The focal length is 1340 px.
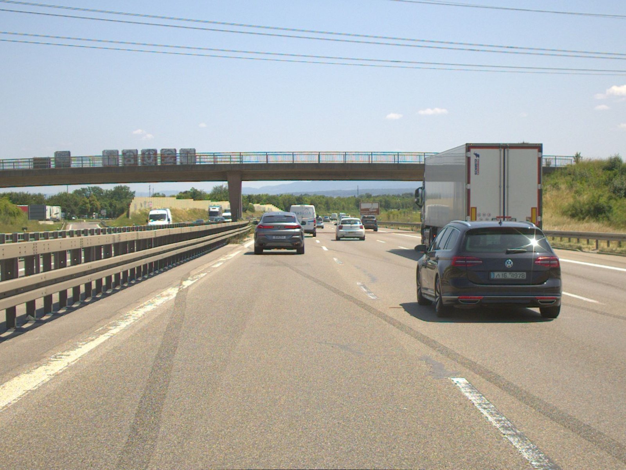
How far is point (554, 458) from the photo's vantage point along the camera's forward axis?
8.31 metres

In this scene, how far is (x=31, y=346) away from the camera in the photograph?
1515cm

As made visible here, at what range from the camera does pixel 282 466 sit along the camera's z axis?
25.9ft

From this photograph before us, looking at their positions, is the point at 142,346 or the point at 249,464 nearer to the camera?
the point at 249,464

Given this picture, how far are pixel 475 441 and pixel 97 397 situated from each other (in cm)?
348

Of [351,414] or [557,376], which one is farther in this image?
[557,376]

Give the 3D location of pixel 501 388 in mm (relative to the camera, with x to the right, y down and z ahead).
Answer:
(1640, 1325, 11661)

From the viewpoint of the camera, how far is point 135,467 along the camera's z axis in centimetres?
802

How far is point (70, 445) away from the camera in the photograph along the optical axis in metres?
8.75

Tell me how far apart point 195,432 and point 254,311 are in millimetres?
11245

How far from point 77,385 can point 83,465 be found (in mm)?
3607

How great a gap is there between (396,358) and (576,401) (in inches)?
134

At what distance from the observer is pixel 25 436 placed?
9.01 metres

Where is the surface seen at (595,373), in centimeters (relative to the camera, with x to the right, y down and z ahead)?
(271, 132, 1290)

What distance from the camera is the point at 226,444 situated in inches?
347

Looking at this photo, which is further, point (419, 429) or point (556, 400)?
point (556, 400)

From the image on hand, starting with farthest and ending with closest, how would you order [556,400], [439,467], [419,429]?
[556,400], [419,429], [439,467]

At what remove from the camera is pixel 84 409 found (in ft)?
33.7

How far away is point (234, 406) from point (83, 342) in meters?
5.42

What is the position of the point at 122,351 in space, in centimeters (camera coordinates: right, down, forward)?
(-205, 125, 1447)

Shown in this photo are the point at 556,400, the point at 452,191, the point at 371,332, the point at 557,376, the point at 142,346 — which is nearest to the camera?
the point at 556,400

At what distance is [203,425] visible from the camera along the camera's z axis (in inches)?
377

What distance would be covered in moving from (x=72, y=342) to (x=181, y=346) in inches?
52.4
